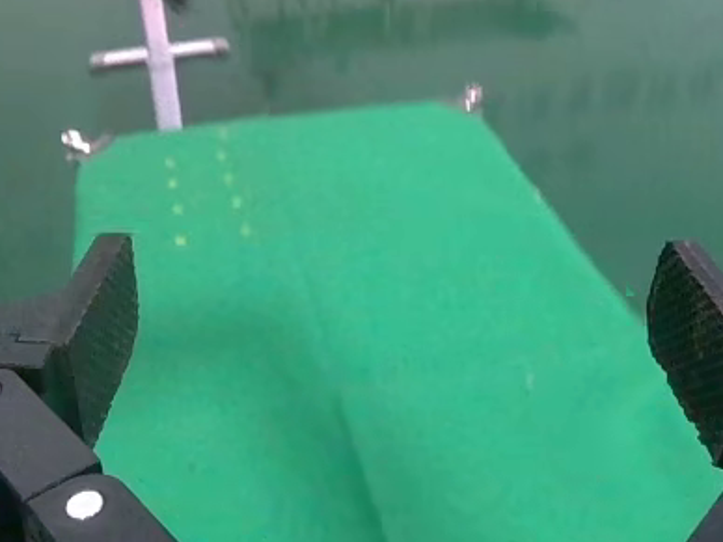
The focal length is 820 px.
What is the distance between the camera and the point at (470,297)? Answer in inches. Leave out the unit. 35.8
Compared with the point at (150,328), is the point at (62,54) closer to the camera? no
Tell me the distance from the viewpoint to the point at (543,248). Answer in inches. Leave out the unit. 38.3
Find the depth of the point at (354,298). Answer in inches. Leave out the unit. 36.0
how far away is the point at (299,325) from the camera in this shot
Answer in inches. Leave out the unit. 34.7
